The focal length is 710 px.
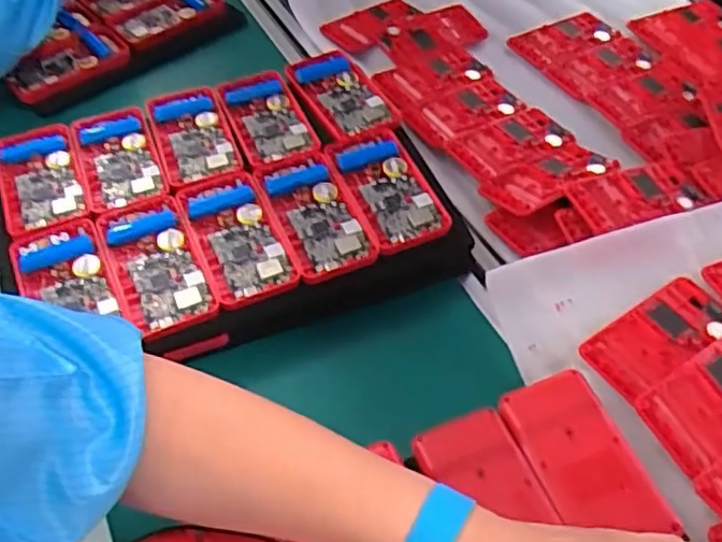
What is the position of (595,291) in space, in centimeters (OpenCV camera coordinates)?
(17.6, 1.6, 53.4)

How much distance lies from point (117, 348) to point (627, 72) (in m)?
0.579

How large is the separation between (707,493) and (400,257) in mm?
251

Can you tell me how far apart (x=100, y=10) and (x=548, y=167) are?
502mm

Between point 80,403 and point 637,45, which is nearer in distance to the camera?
point 80,403

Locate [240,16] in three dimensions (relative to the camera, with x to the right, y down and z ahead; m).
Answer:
(-0.133, -0.279, 0.784)

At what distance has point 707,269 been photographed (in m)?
0.552

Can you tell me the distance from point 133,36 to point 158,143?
208 millimetres

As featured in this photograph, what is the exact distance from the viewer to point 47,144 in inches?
23.19

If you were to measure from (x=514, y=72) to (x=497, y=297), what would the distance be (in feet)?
1.020

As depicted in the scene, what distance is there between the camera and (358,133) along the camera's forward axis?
0.596 meters

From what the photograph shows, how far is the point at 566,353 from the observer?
0.504 metres

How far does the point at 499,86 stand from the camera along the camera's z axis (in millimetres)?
702

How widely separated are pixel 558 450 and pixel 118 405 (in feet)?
0.856

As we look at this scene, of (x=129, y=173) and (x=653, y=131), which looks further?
(x=653, y=131)

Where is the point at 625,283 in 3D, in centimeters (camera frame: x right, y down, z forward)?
(20.1, 0.9, 54.2)

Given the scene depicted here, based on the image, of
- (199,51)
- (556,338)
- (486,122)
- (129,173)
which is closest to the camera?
(556,338)

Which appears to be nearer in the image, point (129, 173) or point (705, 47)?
point (129, 173)

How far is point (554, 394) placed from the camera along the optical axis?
0.462 metres

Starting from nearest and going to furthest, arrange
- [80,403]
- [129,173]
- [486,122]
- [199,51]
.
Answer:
[80,403] → [129,173] → [486,122] → [199,51]

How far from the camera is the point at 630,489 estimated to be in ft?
1.355

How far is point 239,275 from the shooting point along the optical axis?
0.517m

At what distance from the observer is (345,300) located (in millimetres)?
534
